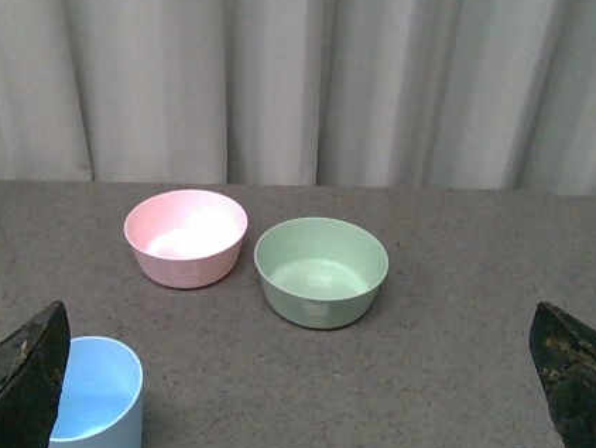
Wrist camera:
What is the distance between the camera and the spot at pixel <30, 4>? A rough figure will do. About 22 inches
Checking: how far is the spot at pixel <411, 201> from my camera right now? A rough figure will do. About 27 inches
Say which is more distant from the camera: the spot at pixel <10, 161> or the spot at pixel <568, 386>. The spot at pixel <10, 161>
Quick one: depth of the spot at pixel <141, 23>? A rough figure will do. About 23 inches
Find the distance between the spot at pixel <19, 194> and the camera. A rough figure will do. About 26 inches
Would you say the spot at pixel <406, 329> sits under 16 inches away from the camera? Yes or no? No
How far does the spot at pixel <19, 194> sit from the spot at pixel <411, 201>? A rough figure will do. About 19 inches
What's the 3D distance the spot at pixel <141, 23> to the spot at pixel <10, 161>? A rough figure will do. About 10 inches
